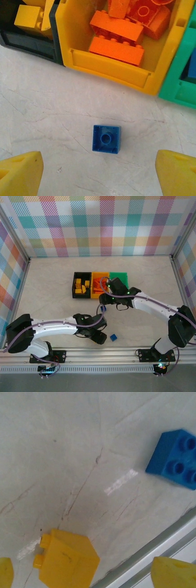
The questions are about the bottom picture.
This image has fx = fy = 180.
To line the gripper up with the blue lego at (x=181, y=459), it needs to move 6.6 centimeters right.
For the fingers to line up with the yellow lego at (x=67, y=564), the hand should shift 0.9 centimeters left.
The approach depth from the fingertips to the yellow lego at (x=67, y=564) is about 1.0 centimeters.
